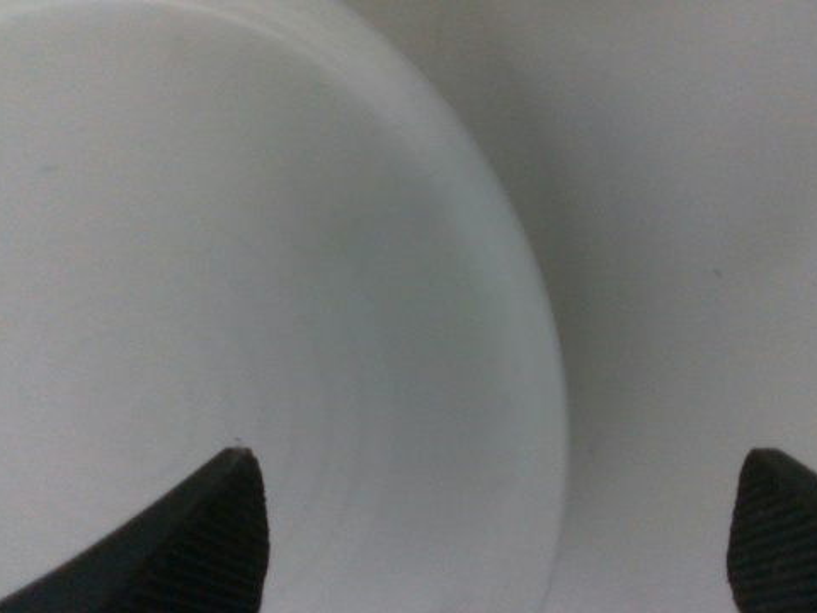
Does the white bowl at (203, 292) lie on the left-hand or right-hand side of the gripper? Reply in plain English.
=> The lateral correction needed for the white bowl at (203, 292) is to the left.
